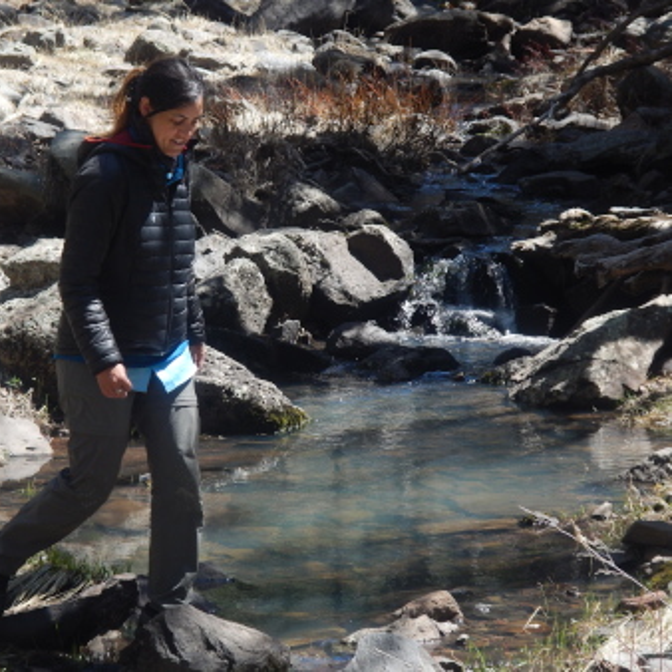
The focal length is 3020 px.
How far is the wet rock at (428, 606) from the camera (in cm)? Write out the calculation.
Edge pixels: (393, 612), (463, 618)
Real size: about 20.9 cm
Size in pixels = sqrt((463 - 393)^2 + (618 - 612)^2) = 70 px
Distance from the camera = focal length * real size / size in pixels = 3020 * 20.9 / 70 = 901.7 cm
